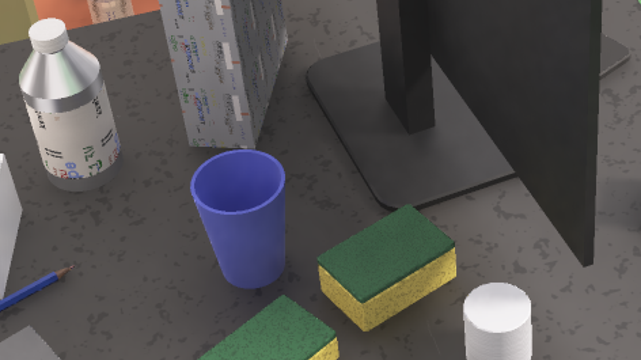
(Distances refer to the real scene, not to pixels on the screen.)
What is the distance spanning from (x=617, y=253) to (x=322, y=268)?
0.778ft

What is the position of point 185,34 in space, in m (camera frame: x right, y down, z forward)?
(-0.112, -0.121, 1.260)

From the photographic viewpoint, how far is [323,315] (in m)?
1.185

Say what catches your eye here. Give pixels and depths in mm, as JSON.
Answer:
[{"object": "pencil", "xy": [3, 304], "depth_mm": 1220}]

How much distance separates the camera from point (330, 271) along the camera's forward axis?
116.5cm

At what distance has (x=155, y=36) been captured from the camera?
1.475 m

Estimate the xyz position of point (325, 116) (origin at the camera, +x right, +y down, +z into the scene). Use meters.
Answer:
(0.004, -0.057, 1.358)

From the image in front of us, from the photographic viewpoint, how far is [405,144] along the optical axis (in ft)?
4.289

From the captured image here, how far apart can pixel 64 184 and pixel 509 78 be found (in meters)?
0.428

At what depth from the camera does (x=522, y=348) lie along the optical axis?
1.106m

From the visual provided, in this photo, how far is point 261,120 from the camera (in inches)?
53.40

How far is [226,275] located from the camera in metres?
1.216

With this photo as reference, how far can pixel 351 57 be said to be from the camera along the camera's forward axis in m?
1.403
